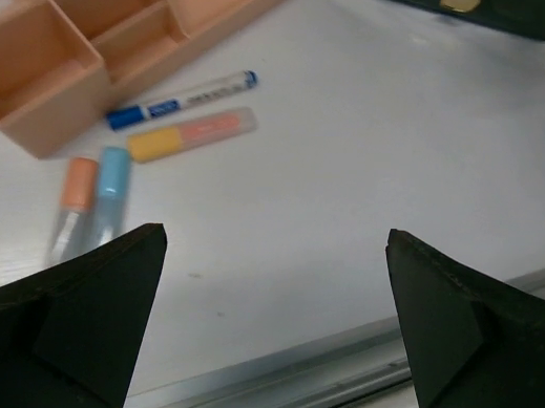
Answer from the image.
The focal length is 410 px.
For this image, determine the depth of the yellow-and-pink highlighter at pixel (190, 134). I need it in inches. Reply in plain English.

From the lens, the yellow-and-pink highlighter at pixel (190, 134) is about 14.6 in away.

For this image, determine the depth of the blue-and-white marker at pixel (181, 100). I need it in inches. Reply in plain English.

From the lens, the blue-and-white marker at pixel (181, 100) is about 14.9 in away.

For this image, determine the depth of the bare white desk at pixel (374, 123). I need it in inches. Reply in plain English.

From the lens, the bare white desk at pixel (374, 123) is about 17.1 in away.

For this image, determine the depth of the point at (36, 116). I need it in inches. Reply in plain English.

From the lens, the point at (36, 116) is about 11.6 in away.

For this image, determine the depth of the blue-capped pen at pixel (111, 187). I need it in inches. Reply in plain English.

From the lens, the blue-capped pen at pixel (111, 187) is about 13.7 in away.

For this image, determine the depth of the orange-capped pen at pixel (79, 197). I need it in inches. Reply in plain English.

From the lens, the orange-capped pen at pixel (79, 197) is about 13.5 in away.

